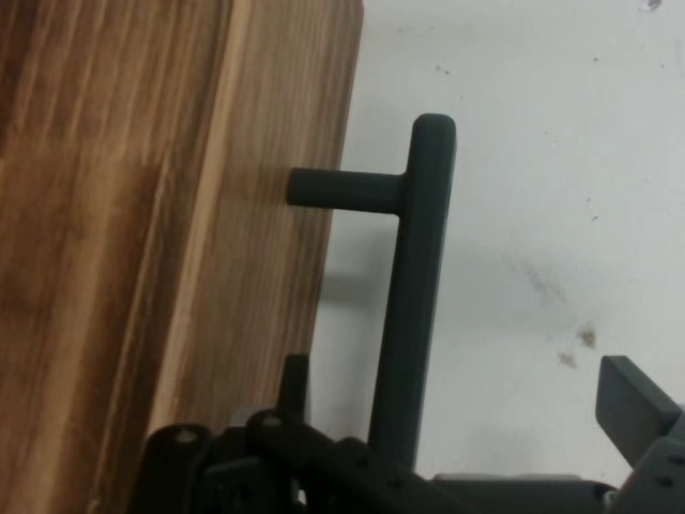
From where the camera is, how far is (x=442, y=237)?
0.210 metres

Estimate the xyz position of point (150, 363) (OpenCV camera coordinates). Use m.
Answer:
(-0.047, 0.026, 0.157)

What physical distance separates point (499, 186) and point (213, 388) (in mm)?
156

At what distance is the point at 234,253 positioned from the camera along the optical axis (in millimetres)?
189

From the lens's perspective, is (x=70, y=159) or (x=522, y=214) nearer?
(x=70, y=159)

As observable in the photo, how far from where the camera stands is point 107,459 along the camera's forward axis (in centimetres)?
14.9

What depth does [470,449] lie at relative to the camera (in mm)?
260

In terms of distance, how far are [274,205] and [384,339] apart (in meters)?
0.058

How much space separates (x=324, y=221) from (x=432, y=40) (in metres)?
0.101

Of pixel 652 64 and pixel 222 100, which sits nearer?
pixel 222 100

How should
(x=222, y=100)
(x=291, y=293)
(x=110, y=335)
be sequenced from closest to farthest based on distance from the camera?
(x=110, y=335), (x=222, y=100), (x=291, y=293)

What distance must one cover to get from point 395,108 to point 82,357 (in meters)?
0.192

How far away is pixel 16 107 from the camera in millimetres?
171

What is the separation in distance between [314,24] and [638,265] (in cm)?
15.7

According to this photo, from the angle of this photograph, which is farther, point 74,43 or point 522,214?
point 522,214

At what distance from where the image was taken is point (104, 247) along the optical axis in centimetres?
15.7

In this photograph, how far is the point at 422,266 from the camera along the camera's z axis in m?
0.205

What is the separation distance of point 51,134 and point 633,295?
0.704 feet

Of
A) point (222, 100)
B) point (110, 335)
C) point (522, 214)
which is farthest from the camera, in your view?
point (522, 214)

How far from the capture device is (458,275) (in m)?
0.275

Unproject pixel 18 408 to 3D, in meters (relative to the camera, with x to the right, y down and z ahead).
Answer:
(-0.076, 0.036, 0.153)

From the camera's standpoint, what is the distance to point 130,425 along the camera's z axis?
153mm

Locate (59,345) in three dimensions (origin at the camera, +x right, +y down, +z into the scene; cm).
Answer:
(-6.7, 2.1, 15.4)
